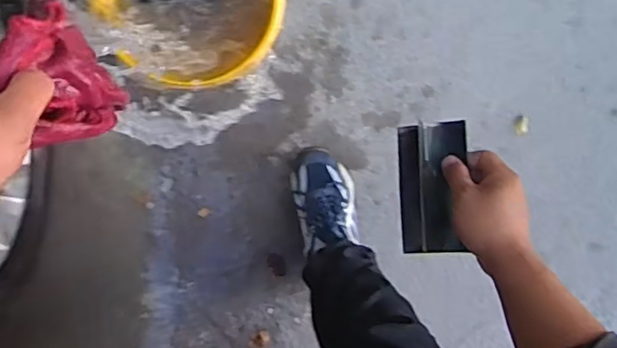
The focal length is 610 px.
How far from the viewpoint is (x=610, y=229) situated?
121.8 centimetres

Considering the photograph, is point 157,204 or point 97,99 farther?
point 157,204

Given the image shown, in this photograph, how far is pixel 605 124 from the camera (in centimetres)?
117.6

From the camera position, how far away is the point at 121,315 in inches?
47.36

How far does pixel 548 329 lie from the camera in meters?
0.54

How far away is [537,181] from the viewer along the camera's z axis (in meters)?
1.20

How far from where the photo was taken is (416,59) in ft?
3.71

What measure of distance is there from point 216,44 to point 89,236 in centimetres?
48.8

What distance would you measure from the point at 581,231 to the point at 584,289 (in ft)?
0.38

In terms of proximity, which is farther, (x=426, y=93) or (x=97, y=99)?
(x=426, y=93)

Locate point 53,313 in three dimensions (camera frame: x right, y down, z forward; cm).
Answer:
(-47.4, 25.6, 118.2)

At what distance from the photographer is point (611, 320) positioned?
48.74 inches

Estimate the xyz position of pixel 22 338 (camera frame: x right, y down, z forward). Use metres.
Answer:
(-0.528, 0.300, 1.178)

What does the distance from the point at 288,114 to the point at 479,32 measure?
39.1cm

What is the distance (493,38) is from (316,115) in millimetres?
364

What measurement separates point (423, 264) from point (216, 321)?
0.43m

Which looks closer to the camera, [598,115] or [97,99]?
[97,99]

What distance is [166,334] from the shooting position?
47.75 inches

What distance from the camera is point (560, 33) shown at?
114.4 centimetres

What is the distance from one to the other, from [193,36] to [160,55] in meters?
0.15

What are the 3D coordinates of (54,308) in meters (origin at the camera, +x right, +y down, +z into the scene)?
(-0.473, 0.248, 1.182)
